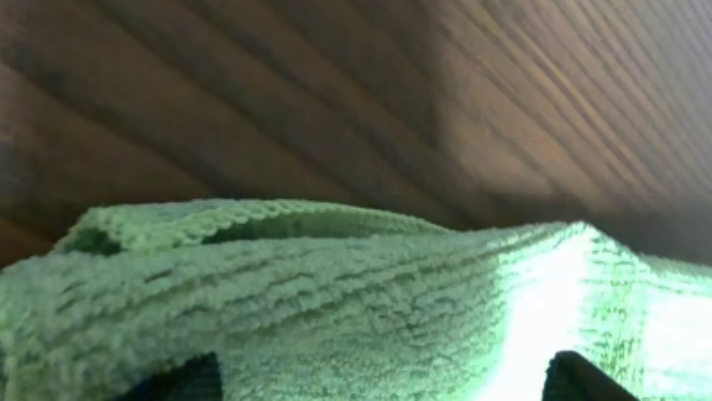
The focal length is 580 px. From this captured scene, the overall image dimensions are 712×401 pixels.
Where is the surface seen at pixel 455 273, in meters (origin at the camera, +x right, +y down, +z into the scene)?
(0.020, 0.015, 0.119)

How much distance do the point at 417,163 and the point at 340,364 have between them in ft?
0.18

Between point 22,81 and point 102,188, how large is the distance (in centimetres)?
2.0

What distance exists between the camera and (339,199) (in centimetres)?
12.7

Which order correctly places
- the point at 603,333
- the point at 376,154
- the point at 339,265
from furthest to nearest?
the point at 603,333 → the point at 376,154 → the point at 339,265

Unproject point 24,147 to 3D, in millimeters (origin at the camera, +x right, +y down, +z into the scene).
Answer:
(-50, -8, 89)

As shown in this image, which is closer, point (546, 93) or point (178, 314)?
point (178, 314)

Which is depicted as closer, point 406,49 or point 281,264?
point 281,264

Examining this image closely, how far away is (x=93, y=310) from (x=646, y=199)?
0.20 m

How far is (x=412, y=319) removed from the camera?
113 mm

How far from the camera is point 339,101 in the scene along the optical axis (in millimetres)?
123

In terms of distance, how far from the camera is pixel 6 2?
3.32 inches

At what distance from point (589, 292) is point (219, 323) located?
0.329 ft

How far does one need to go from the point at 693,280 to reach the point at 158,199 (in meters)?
0.16

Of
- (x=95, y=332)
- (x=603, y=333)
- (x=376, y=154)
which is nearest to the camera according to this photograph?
(x=95, y=332)

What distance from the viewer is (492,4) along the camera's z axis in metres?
0.15

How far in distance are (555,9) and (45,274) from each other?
14.8cm

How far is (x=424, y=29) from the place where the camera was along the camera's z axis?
13.6 cm

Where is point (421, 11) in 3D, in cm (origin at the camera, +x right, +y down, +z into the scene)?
(1.5, -4.4, 13.4)

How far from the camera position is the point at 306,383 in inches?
4.02

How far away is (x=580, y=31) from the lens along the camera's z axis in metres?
0.18

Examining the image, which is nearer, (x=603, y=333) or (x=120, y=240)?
(x=120, y=240)

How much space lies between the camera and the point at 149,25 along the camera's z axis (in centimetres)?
9.7
